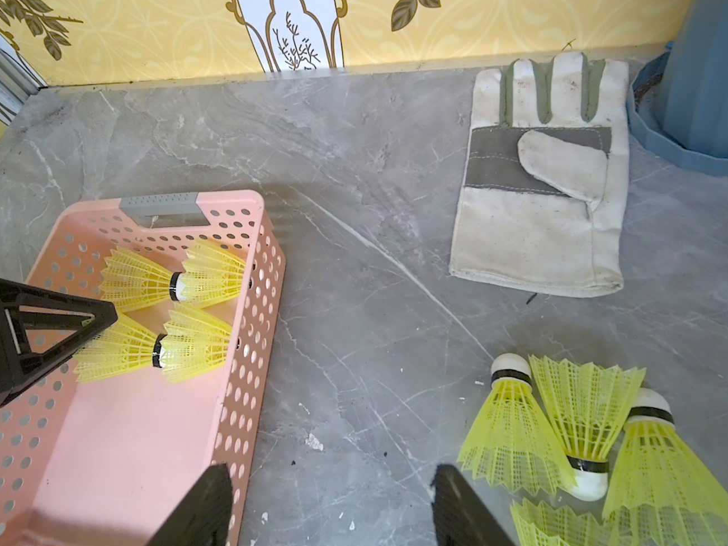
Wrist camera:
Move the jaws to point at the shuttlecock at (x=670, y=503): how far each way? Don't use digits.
right eighteen centimetres, down ten centimetres
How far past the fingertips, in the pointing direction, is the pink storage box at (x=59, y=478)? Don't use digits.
fifteen centimetres
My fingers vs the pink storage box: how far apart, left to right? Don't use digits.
left twenty-three centimetres
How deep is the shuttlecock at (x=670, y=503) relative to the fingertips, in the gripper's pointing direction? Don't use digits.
six centimetres
